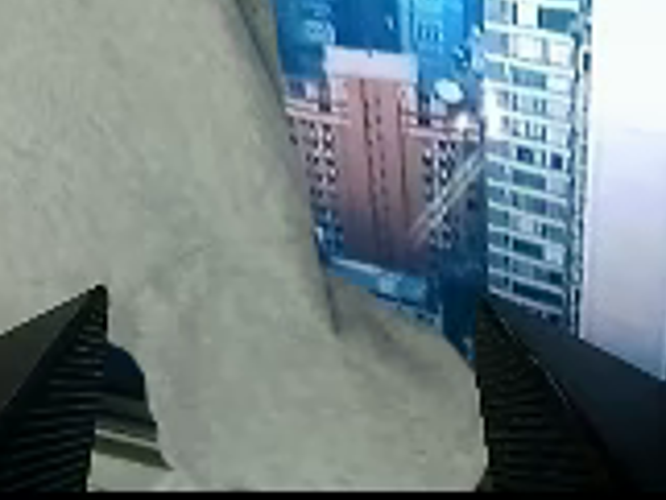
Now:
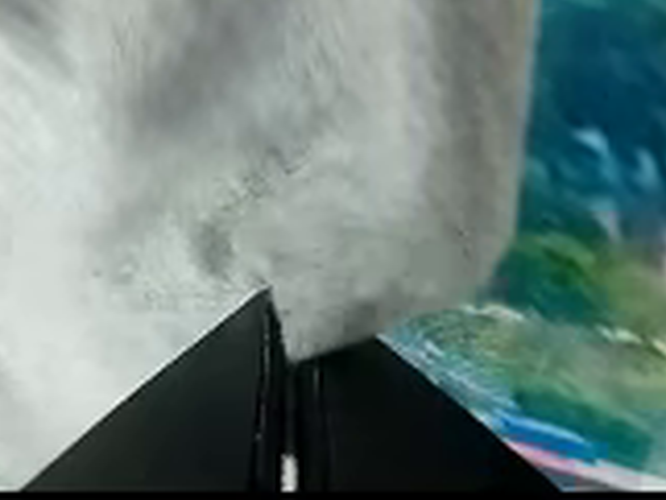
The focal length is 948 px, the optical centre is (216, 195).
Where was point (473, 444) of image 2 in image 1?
on the gripper
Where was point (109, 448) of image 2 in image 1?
on the gripper
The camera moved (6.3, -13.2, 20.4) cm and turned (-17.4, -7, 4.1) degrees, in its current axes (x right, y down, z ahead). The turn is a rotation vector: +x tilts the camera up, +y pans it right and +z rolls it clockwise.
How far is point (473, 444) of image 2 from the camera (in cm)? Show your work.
Same point in image 1: it moves with the camera, so can't triangulate
Estimated depth ≈ 11.3 cm
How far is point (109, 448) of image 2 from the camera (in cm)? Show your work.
Same point in image 1: it moves with the camera, so can't triangulate
Estimated depth ≈ 11.1 cm
